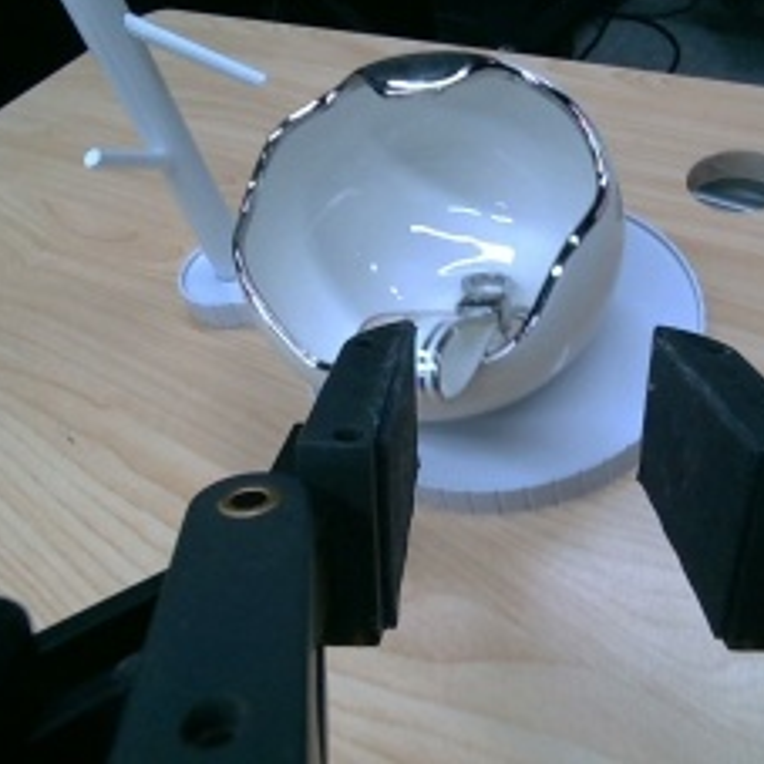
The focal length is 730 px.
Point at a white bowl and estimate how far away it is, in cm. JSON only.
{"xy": [432, 213], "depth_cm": 30.5}
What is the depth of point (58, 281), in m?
0.407
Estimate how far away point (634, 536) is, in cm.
25.3
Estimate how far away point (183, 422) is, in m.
0.324
